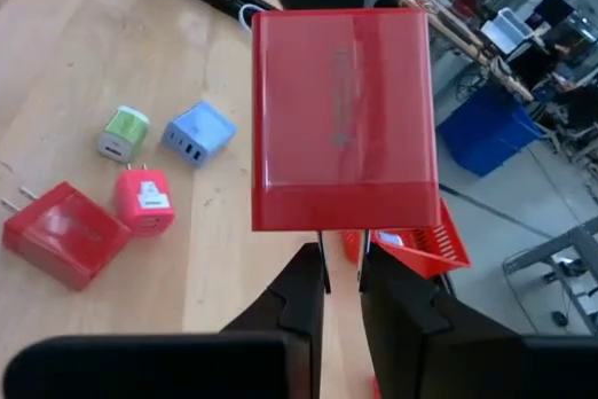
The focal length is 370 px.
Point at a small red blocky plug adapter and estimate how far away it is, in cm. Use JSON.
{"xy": [144, 208], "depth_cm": 25.1}
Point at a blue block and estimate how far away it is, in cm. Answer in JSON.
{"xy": [198, 133], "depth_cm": 33.2}
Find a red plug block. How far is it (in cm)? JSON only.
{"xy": [68, 237], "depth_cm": 21.7}
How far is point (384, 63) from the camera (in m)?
0.090
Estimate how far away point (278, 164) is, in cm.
8.6
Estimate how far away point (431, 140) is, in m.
0.089
